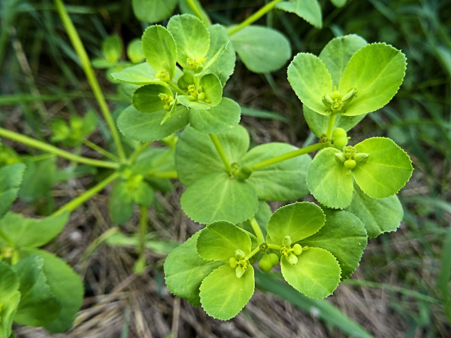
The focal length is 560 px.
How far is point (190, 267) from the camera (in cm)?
9.9
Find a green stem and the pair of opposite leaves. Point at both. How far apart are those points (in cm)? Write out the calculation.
Green stem: at (288, 156), depth: about 10.5 cm
Pair of opposite leaves: at (306, 275), depth: about 9.5 cm
Offset across the image: about 2.1 cm
Depth offset = 10.5 - 9.5 = 1.0 cm
Straight-line distance = sqrt(offset across the image^2 + depth offset^2) = sqrt(2.1^2 + 1.0^2) = 2.3 cm
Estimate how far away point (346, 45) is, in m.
0.105
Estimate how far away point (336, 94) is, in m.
0.100
